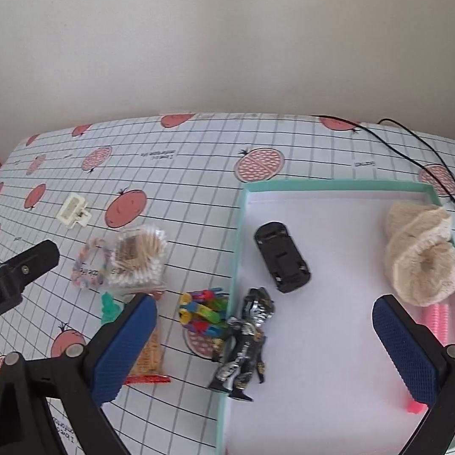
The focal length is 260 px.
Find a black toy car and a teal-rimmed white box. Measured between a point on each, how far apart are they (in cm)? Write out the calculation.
Black toy car: pixel (287, 267), depth ≈ 23.3 cm
Teal-rimmed white box: pixel (426, 190), depth ≈ 27.3 cm
Offset across the image ≈ 19.4 cm
Depth offset = 27.3 - 23.3 = 4.0 cm
Distance = sqrt(offset across the image^2 + depth offset^2) = sqrt(19.4^2 + 4.0^2) = 19.8 cm
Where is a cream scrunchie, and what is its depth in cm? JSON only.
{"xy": [426, 268], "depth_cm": 21.6}
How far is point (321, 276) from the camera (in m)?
0.250
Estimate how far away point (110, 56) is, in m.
0.416
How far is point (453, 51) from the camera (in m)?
0.279
